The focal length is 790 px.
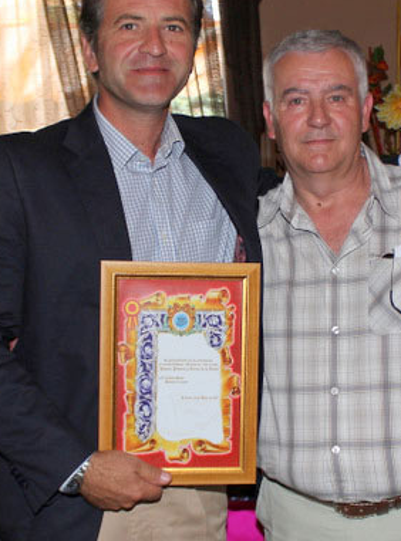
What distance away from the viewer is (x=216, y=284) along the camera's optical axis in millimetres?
1402

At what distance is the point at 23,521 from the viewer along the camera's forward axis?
1.41 metres

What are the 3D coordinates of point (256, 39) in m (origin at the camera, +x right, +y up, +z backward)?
(0.30, 1.22, -4.25)

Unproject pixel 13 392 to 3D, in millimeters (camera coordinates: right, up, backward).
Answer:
(-318, -209, -1356)

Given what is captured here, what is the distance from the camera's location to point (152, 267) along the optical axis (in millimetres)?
1358

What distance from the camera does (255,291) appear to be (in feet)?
4.62

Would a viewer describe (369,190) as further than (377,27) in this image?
No

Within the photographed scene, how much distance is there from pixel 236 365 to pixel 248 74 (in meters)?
3.07

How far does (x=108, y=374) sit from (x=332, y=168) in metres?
0.61

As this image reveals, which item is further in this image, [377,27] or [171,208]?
[377,27]

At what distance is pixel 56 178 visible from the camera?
1.45m

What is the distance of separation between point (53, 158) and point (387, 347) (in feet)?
2.36

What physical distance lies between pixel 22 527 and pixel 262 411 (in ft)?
1.68

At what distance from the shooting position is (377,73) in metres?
3.34

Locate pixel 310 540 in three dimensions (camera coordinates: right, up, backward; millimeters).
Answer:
(218, -535, -1533)

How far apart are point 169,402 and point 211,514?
307 millimetres

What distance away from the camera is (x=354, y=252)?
156 cm

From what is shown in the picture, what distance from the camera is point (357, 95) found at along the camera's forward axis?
1.65 meters

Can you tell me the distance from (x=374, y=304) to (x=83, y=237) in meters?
0.57

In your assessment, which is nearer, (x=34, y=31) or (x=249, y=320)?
(x=249, y=320)

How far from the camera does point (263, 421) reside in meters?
1.59
